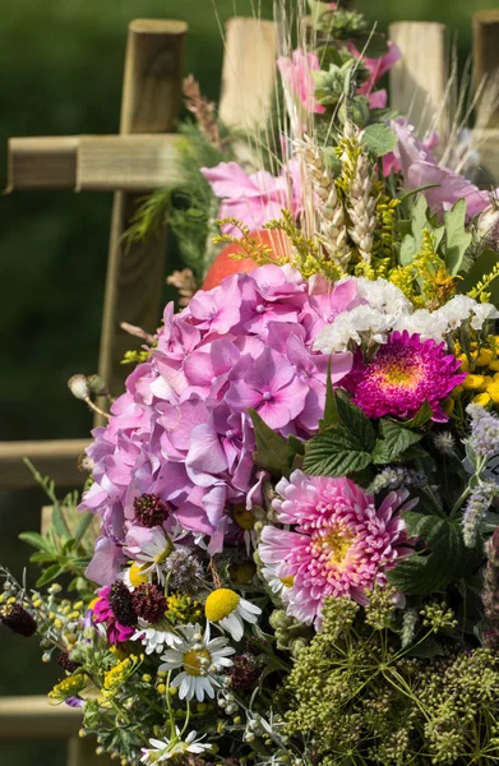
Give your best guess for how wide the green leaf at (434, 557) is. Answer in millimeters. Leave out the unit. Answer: 53
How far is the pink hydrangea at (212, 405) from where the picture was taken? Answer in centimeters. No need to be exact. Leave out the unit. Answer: 117
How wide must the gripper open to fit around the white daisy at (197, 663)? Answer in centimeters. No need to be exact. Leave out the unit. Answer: 5
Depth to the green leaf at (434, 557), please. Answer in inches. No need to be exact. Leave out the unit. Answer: 43
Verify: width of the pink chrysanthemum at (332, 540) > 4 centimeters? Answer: yes
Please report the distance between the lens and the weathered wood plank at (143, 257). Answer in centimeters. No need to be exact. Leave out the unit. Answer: 167
